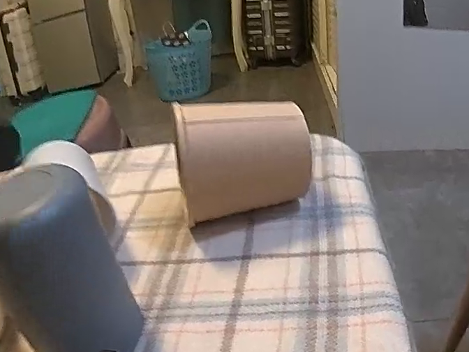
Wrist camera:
### In the camera's image, would moving the grey cup at column 37, row 237 straight to the right head it toward the tan cup at column 243, row 155?
Yes.

### Cutting a taut straight cable from the camera to each object, which object, the tan cup at column 243, row 155 or the grey cup at column 37, row 237, gets the longer cable?
The tan cup.

### If the image were rotated 180 degrees, which side of the tan cup at column 243, row 155 would the grey cup at column 37, row 237 be on, left or right?
Right.

### If the grey cup at column 37, row 237 and the tan cup at column 243, row 155 were towed in a line straight toward the camera, would the tan cup at column 243, row 155 be in front?
No.

